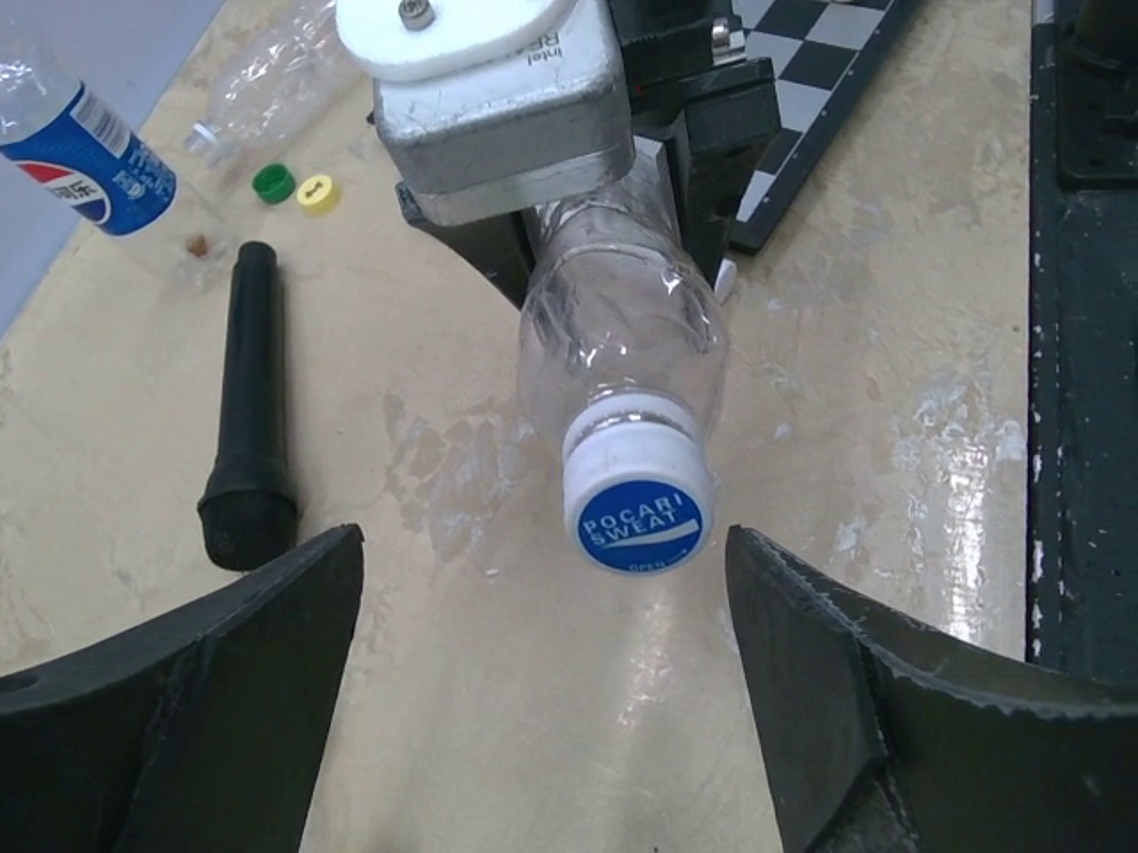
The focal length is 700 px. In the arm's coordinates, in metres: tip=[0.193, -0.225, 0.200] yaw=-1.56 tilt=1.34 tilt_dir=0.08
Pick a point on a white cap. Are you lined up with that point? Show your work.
White cap: at (637, 489)
Going straight down, the gripper lands at: (676, 679)
Gap right in the picture ≈ 0.024 m (measured parallel to the ground, though from here the point appears left of the landing spot)
Gap up in the picture ≈ 0.004 m
Picture right, in the arm's axes = (cos(yaw), sin(yaw)) = (cos(-1.56), sin(-1.56)) = (0.011, -1.000)
Picture up, in the arm's axes = (-sin(yaw), cos(yaw)) = (1.000, 0.011)
Move = gap right × picture right + gap up × picture up = 0.024 × (0.011, -1.000) + 0.004 × (1.000, 0.011) = (0.004, -0.024) m
Goal = tip + move = (0.193, -0.225) + (0.004, -0.024) = (0.197, -0.249) m
Length of the move = √(0.004² + (-0.024)²) = 0.024 m
Lined up (within 0.02 m)? 0.024 ≥ 0.02, so no
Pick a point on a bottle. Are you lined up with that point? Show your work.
Bottle: at (623, 359)
Going straight down, the gripper lands at: (676, 679)
Gap right in the picture ≈ 0.020 m (measured parallel to the ground, though from here the point appears left of the landing spot)
Gap up in the picture ≈ 0.039 m
Picture right, in the arm's axes = (cos(yaw), sin(yaw)) = (cos(-1.56), sin(-1.56)) = (0.011, -1.000)
Picture up, in the arm's axes = (-sin(yaw), cos(yaw)) = (1.000, 0.011)
Move = gap right × picture right + gap up × picture up = 0.020 × (0.011, -1.000) + 0.039 × (1.000, 0.011) = (0.039, -0.020) m
Goal = tip + move = (0.193, -0.225) + (0.039, -0.020) = (0.232, -0.245) m
Length of the move = √(0.039² + (-0.020)²) = 0.044 m
Lined up (within 0.02 m)? 0.044 ≥ 0.02, so no
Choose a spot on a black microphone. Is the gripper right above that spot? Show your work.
Black microphone: at (246, 507)
Going straight down, the gripper lands at: (676, 679)
Gap right in the picture ≈ -0.209 m
Gap up in the picture ≈ 0.086 m
Picture right, in the arm's axes = (cos(yaw), sin(yaw)) = (cos(-1.56), sin(-1.56)) = (0.011, -1.000)
Picture up, in the arm's axes = (-sin(yaw), cos(yaw)) = (1.000, 0.011)
Move = gap right × picture right + gap up × picture up = -0.209 × (0.011, -1.000) + 0.086 × (1.000, 0.011) = (0.084, 0.210) m
Goal = tip + move = (0.193, -0.225) + (0.084, 0.210) = (0.277, -0.015) m
Length of the move = √(0.084² + 0.210²) = 0.226 m
Lined up (within 0.02 m)? 0.226 ≥ 0.02, so no
